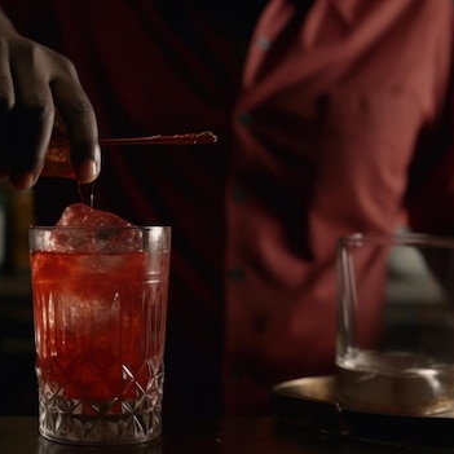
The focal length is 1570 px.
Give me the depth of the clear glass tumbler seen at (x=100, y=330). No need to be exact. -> 97 centimeters
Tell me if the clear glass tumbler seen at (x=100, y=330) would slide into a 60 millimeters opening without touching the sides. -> no
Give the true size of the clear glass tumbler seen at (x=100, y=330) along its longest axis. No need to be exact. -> 13 centimeters
